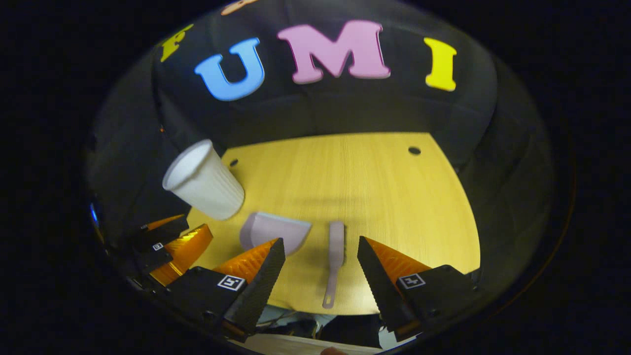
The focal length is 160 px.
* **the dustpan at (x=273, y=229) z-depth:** 13.4 in
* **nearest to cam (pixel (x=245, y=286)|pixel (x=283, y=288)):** Pixel (x=245, y=286)
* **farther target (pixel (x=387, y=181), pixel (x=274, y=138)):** Pixel (x=274, y=138)
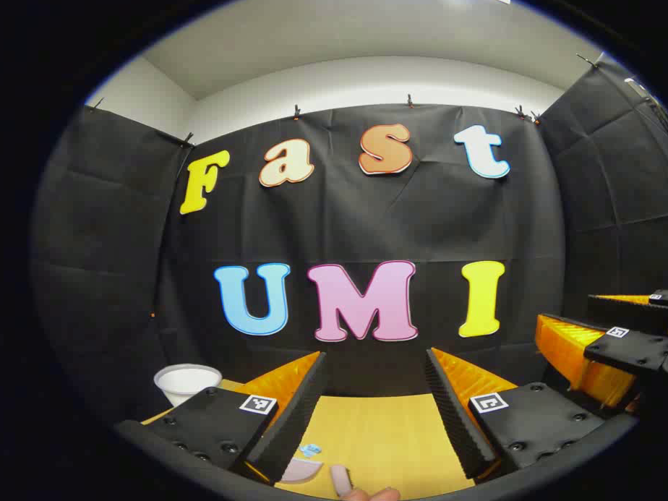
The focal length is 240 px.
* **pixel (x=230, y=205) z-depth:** 35.6 in
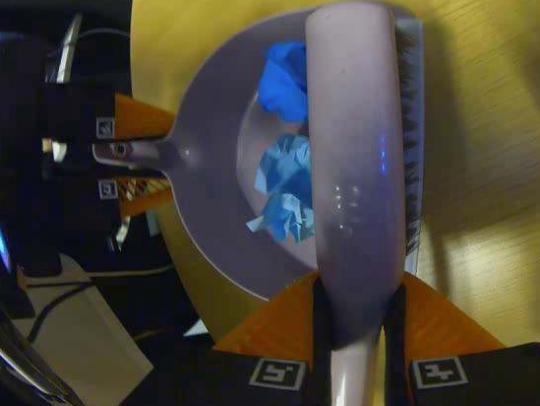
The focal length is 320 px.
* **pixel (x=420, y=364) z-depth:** 2.6 in
